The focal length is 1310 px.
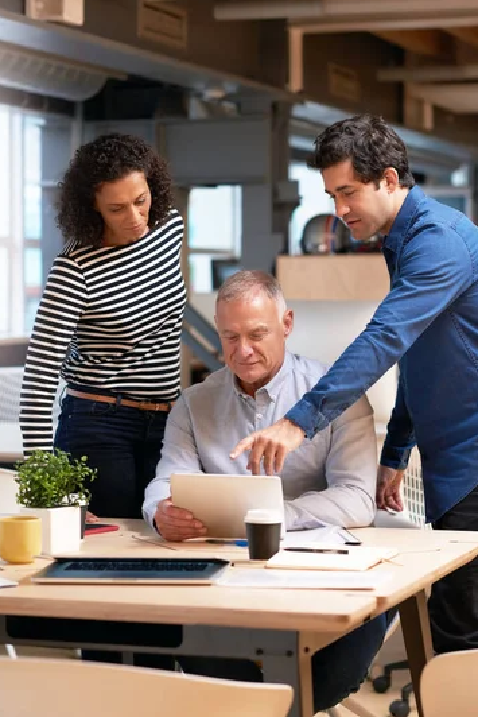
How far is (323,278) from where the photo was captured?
6.32 m

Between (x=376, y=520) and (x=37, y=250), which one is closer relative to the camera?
(x=376, y=520)

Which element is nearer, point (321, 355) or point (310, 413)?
point (310, 413)

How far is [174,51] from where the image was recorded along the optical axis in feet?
22.0

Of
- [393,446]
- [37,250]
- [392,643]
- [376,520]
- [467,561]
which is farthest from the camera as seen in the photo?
[37,250]

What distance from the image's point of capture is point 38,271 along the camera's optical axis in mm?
10062

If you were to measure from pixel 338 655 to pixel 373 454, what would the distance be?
0.45 meters

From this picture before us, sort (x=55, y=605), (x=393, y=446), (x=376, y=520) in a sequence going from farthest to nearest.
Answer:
1. (x=376, y=520)
2. (x=393, y=446)
3. (x=55, y=605)

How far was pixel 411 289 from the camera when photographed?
2827 millimetres

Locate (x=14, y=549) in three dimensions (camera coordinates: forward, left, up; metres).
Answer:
(2.52, 0.44, -0.37)

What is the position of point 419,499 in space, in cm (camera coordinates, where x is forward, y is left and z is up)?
(459, -63, -49)

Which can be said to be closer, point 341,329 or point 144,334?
point 144,334

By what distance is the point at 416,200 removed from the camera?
2.99 meters

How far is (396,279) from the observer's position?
2.94 metres

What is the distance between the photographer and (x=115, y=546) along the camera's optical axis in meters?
2.72

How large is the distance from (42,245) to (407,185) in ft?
22.5

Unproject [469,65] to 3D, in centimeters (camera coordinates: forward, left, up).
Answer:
(925, -163, 207)

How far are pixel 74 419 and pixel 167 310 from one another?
375 millimetres

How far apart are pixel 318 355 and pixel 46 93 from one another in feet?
9.29

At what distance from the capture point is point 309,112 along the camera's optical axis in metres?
8.76

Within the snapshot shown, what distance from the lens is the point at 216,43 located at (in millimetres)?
7206

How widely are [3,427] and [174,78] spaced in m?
2.52

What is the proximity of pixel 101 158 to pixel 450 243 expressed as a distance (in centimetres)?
98
